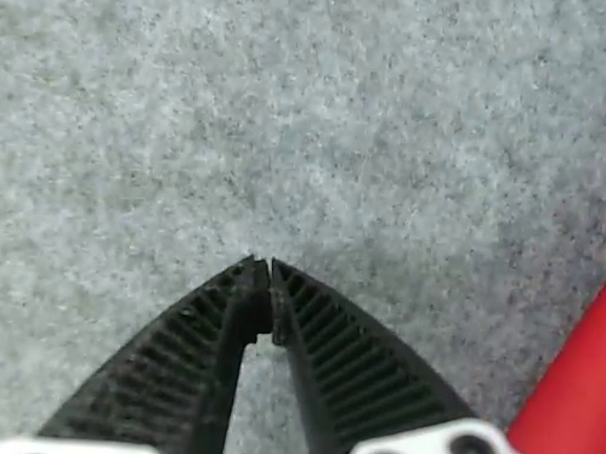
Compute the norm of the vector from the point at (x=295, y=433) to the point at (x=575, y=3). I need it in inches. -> 5 inches
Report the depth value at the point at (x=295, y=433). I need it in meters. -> 0.14 meters
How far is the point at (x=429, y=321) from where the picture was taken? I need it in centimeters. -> 14 centimeters
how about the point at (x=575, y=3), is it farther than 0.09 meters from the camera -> yes
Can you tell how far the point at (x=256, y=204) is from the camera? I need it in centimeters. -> 14 centimeters
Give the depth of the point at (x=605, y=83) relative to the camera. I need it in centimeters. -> 14 centimeters
